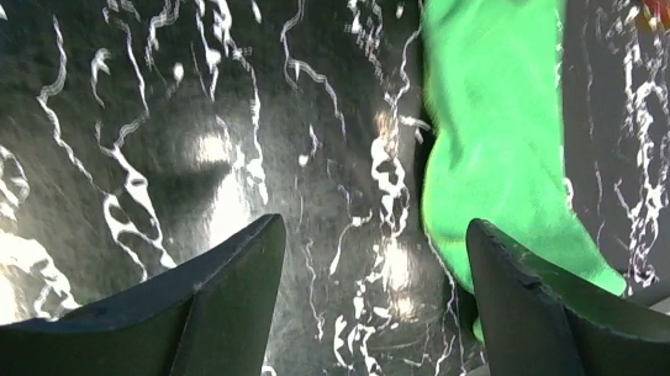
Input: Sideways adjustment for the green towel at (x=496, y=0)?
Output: 0.081 m to the right or so.
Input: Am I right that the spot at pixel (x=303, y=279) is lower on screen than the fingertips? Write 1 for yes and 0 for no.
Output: 1.
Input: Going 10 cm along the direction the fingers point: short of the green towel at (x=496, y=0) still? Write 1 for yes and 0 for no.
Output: 1
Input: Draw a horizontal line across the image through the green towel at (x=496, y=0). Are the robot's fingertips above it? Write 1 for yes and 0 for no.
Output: 0.
